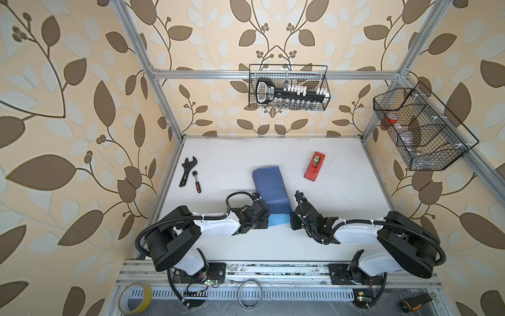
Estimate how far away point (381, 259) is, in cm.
54.4
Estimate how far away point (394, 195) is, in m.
1.005
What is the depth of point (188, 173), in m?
1.055
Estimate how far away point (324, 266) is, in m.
0.781
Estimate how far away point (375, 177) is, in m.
1.036
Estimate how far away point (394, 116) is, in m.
0.884
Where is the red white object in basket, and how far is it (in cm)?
(390, 119), 81.5 cm
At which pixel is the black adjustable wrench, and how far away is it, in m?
(187, 165), 1.073 m
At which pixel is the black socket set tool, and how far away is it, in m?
(290, 97), 0.868 m
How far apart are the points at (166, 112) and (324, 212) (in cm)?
100.5
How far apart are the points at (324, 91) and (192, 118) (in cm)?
76.1
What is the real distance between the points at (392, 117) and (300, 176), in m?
0.510
